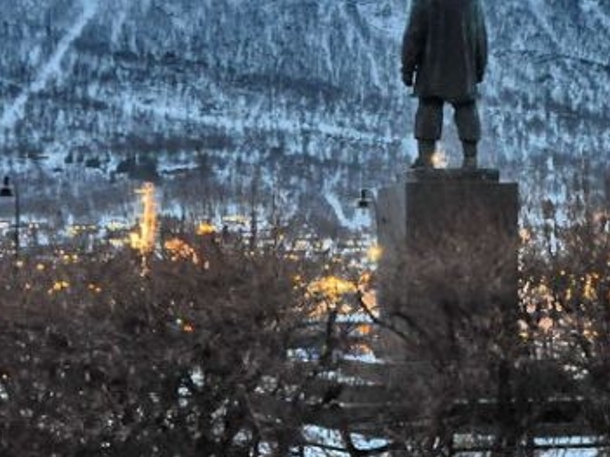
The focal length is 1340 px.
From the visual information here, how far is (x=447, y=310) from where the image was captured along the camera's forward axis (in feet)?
31.1

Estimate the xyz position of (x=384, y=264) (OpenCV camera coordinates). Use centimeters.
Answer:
(65, 30, 1089)

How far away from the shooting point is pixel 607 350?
8963 millimetres

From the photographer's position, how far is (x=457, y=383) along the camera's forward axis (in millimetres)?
9016

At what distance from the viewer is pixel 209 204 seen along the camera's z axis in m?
14.6

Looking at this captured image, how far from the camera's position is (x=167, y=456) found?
9.50 meters

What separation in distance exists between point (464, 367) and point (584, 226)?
152 centimetres

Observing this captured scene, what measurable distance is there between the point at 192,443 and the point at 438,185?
4841 millimetres

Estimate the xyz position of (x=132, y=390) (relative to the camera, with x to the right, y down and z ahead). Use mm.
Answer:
(-1212, 1142, 9538)

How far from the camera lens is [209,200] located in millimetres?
15766

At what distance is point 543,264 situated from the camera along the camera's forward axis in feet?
30.8

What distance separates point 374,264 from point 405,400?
2.42 metres

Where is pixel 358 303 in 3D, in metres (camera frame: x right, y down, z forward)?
(0.40, 0.56, 9.99)

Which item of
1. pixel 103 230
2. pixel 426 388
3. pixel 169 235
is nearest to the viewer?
pixel 426 388

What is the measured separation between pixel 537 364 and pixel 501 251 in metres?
0.98

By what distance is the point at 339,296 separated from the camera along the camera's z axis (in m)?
9.90

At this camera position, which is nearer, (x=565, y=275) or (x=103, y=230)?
(x=565, y=275)

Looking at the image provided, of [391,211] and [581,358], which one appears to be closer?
[581,358]

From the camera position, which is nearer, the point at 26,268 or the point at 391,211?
the point at 26,268

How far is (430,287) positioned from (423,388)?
84cm

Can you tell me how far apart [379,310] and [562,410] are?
5.78 ft

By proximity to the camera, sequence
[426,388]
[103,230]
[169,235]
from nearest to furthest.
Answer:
[426,388], [169,235], [103,230]

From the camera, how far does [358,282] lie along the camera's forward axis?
10.0 meters
